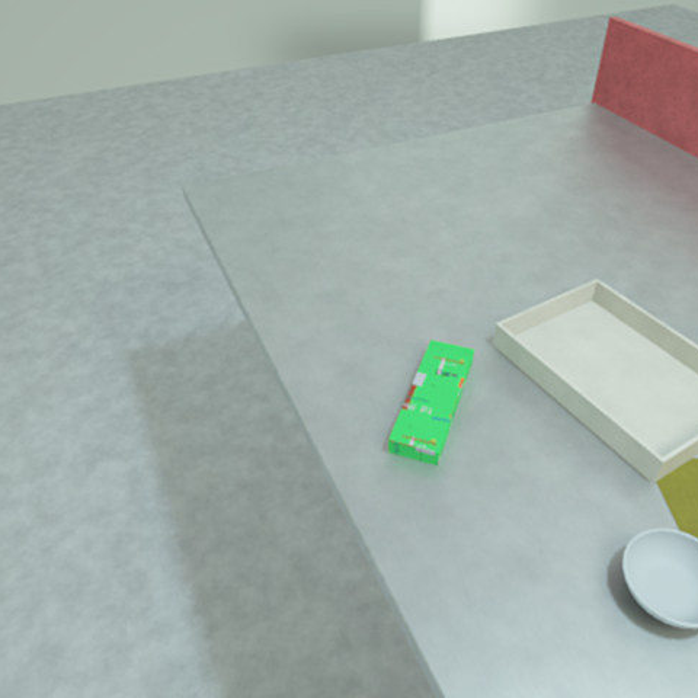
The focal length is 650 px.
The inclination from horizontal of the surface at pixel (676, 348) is 89 degrees.
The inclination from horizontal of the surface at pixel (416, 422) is 0 degrees.
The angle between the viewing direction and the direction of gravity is 48 degrees.
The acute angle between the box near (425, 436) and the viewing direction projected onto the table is 22 degrees.
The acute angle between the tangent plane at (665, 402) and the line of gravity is 90 degrees.
